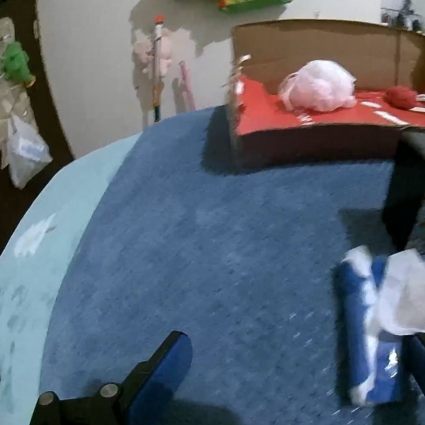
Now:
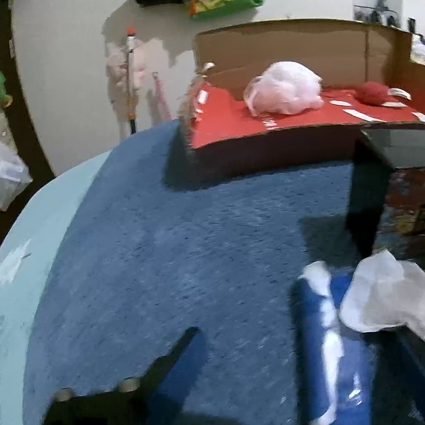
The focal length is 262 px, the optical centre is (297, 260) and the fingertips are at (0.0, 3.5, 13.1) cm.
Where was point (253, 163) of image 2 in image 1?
[292, 154]
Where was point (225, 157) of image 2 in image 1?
[267, 146]
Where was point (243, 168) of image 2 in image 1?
[282, 158]
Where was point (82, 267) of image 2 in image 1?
[116, 241]
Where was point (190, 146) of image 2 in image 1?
[236, 132]
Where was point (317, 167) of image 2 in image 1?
[353, 162]
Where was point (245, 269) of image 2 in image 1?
[290, 250]
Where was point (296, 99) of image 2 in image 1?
[331, 97]
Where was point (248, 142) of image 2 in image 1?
[290, 134]
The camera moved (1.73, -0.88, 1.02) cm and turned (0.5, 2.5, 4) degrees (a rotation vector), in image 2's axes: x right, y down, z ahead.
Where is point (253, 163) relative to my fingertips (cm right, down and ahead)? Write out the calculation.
Match in image 1: (292, 154)
Lens distortion: too large to triangulate
Depth by eye ~ 19.6 cm
Right of the camera ~ -3.5 cm
Down from the camera ~ -7.7 cm
From the fingertips = (right, down, depth) - fingertips = (-3.5, -7.7, 19.6) - (0.0, 3.5, 13.1) = (-3.5, -11.2, 6.5) cm
Would the fingertips close on that exact spot? no
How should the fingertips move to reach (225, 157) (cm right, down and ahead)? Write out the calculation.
Match in image 1: (267, 146)
Lens distortion: too large to triangulate
Depth by eye ~ 18.3 cm
Right of the camera ~ -5.5 cm
Down from the camera ~ -7.8 cm
From the fingertips = (right, down, depth) - fingertips = (-5.5, -7.8, 18.3) - (0.0, 3.5, 13.1) = (-5.5, -11.3, 5.2) cm
Would the fingertips close on that exact spot? no
